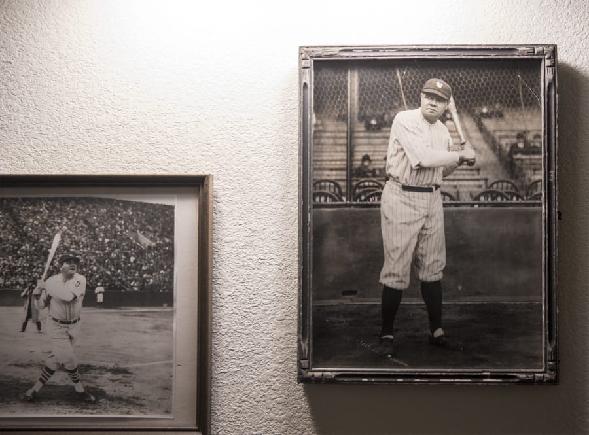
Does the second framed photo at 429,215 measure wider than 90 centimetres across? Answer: nope
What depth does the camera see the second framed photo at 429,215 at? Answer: approx. 43 inches
